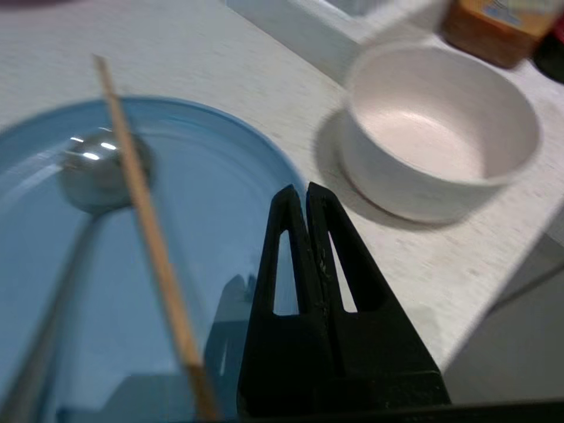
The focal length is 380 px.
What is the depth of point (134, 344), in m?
0.18
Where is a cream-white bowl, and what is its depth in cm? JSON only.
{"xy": [439, 144], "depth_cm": 26.1}
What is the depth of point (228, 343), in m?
0.18
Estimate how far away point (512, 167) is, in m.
0.21
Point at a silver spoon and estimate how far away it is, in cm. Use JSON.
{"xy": [91, 178], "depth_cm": 20.9}
